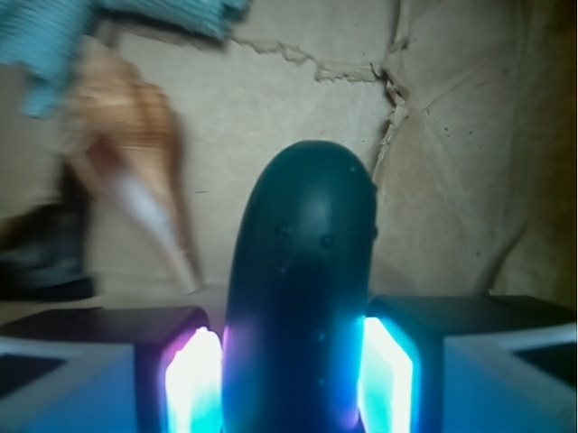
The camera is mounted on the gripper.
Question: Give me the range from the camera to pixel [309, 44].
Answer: 10.7cm, roughly.

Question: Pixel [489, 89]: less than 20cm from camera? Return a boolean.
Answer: True

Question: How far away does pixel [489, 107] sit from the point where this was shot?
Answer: Roughly 10.7cm from the viewpoint.

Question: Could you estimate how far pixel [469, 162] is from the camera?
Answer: Looks like 10.9cm.

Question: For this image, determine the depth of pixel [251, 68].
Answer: Somewhere near 10.8cm.

